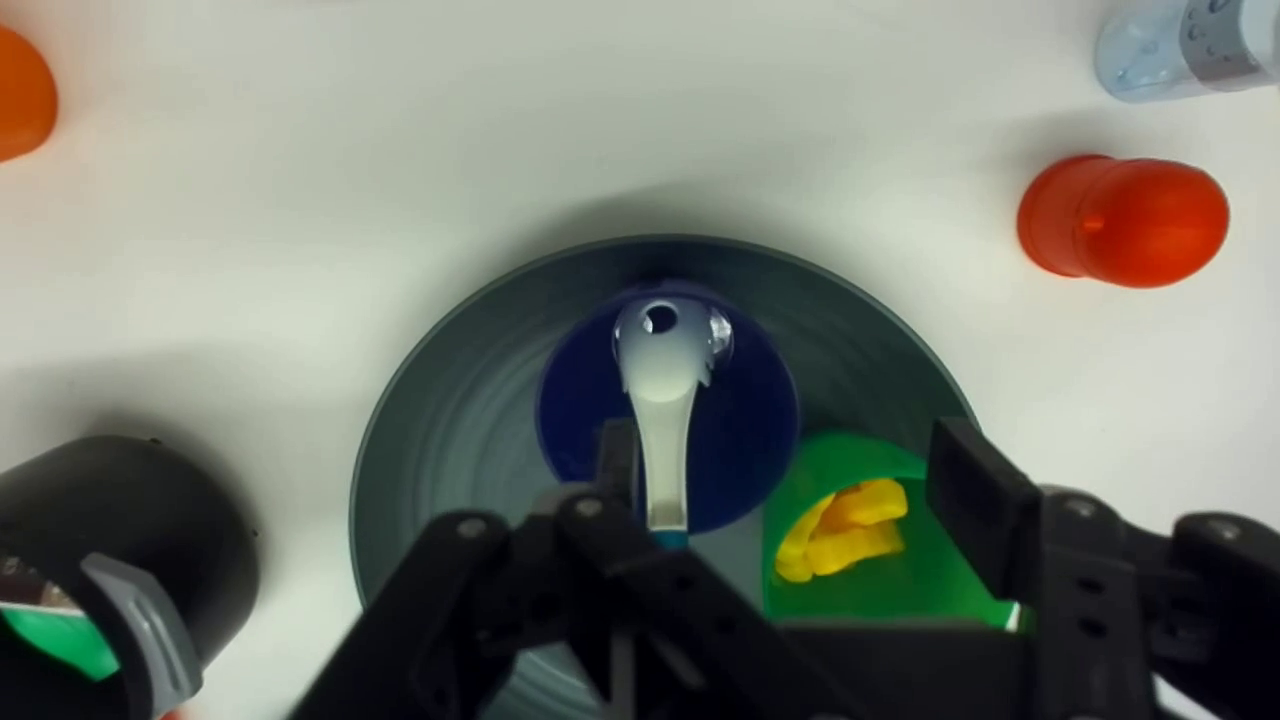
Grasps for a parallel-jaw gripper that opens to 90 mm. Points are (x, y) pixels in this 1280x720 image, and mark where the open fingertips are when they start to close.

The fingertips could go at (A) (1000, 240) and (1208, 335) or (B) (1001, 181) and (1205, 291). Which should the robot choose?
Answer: B

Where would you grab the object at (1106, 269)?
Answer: [[986, 239], [1249, 201]]

